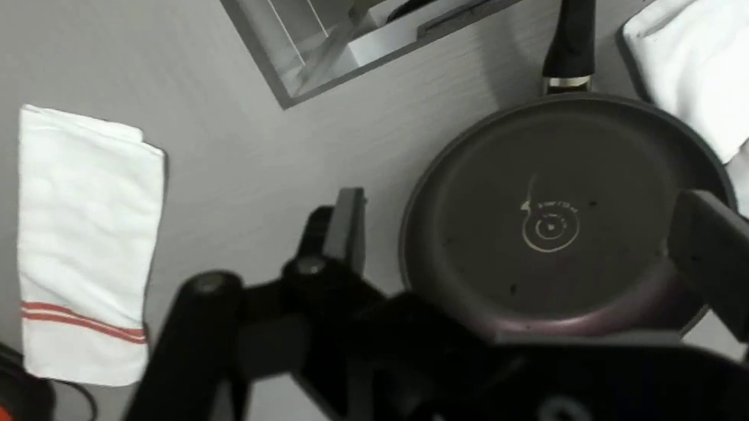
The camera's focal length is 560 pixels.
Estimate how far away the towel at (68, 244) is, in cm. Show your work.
True size ≈ 15.6 cm
Edges: (17, 243), (153, 248)
Size in pixels = √((153 - 17)² + (248 - 243)²) = 136 px
Distance from the camera = focal length × true size / size in pixels = 560 × 15.6 / 136 = 64.2 cm
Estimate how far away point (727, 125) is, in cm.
50.5
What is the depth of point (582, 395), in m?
0.075
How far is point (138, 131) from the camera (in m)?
0.579
